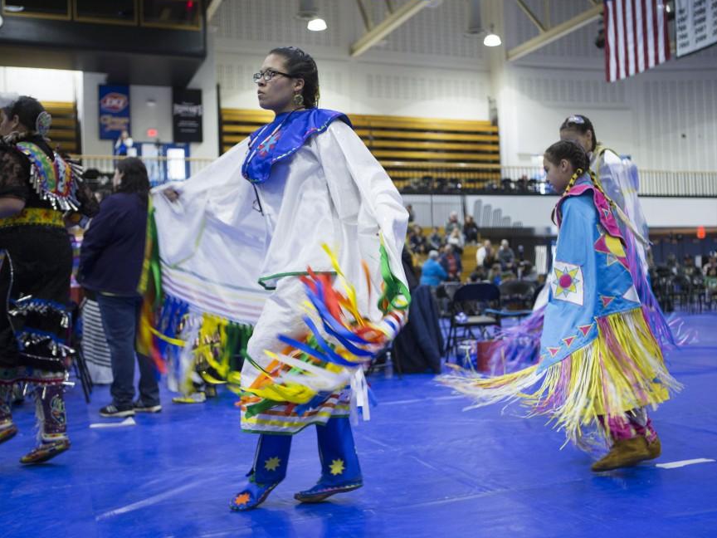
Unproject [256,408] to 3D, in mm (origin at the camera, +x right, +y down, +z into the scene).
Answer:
(-282, 382, 2173)

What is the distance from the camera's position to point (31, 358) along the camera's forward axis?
2.96 m

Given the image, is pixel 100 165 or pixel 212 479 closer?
pixel 212 479

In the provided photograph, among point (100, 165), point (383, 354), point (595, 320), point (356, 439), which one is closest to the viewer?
point (595, 320)

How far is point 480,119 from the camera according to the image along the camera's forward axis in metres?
20.2

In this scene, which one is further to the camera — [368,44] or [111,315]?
[368,44]

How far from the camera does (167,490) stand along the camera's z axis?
2.62 metres

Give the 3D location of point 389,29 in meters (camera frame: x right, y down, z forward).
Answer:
(0.65, -5.01, 16.48)

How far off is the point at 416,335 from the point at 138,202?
2492mm

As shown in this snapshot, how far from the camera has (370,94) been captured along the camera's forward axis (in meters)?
19.2

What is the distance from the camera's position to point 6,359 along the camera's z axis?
9.59 feet

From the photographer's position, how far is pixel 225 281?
2.95 m

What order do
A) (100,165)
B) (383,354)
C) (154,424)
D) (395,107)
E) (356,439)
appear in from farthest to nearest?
1. (395,107)
2. (100,165)
3. (383,354)
4. (154,424)
5. (356,439)

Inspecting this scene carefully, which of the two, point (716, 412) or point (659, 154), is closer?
point (716, 412)

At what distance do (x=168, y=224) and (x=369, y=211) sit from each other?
54.0 inches

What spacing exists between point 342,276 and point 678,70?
21.4 meters

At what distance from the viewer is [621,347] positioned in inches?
105

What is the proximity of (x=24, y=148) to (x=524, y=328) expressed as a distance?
2.41 m

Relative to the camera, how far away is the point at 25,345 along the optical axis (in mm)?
2949

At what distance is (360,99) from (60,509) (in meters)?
17.4

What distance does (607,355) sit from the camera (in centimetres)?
264

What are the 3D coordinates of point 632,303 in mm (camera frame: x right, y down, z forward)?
(958, 120, 2733)

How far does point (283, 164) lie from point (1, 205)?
1.18m
